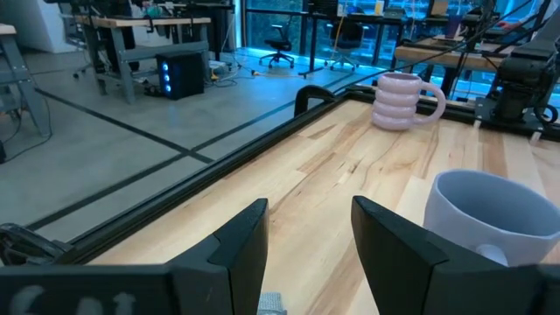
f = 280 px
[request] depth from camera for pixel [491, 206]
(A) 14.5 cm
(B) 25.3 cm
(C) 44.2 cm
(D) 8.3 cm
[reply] B
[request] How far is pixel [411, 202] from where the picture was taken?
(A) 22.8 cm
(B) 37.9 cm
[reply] B
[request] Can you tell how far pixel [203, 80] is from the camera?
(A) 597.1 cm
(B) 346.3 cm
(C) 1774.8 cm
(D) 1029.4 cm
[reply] B
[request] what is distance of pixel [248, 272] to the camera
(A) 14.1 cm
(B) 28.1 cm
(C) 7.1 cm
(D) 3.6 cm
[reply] C
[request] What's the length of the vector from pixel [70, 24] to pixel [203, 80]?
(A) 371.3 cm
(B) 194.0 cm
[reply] B
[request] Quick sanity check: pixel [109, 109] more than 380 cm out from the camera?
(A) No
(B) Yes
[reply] A
